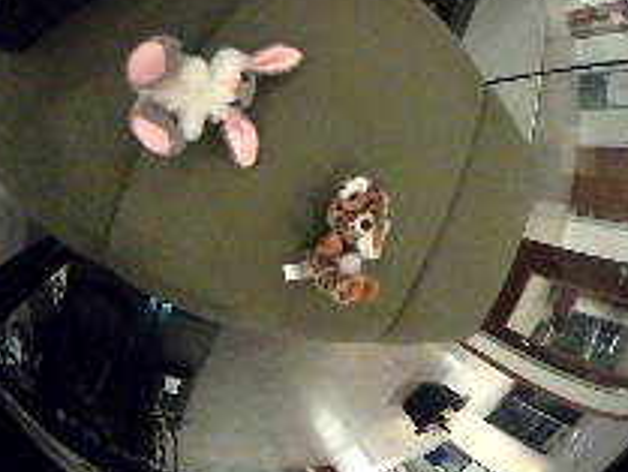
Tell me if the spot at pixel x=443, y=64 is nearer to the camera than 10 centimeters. No
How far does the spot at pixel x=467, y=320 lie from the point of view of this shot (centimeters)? Roughly 67.3 centimeters.
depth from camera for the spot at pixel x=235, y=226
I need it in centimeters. Around 31.8 centimeters.
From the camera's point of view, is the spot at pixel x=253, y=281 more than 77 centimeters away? No
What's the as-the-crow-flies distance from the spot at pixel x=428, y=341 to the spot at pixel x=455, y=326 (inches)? The distance is about 4.7 inches.
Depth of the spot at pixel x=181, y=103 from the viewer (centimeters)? Close to 19.3 centimeters.
